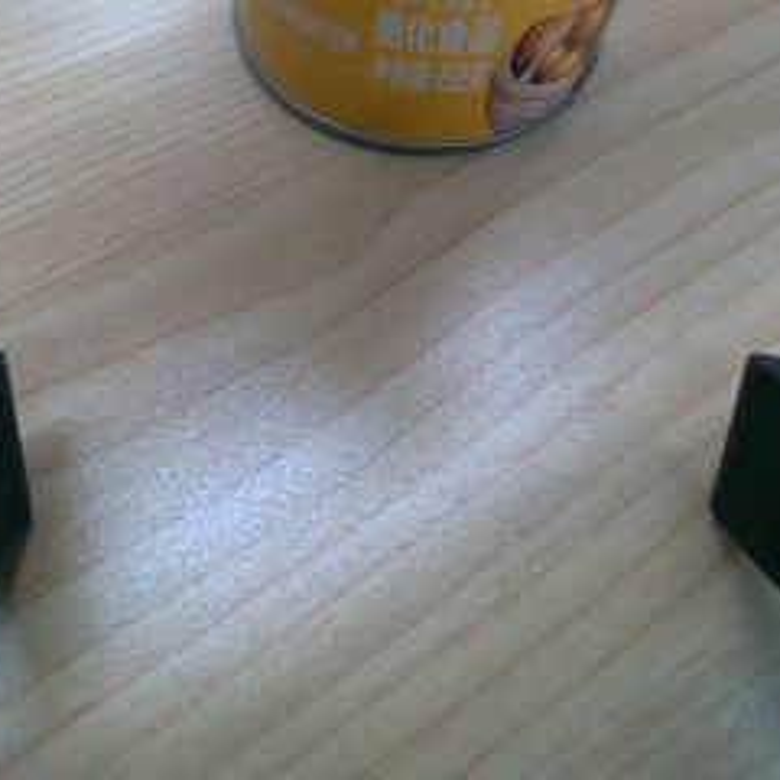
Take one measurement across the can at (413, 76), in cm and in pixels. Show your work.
Actual span ~ 5.6 cm
Edge pixels: (258, 76), (586, 76)
Span in the image = 586 - 258 = 328 px
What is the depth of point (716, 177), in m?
0.120
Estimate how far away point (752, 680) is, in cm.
8.9
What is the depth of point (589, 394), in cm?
10.4
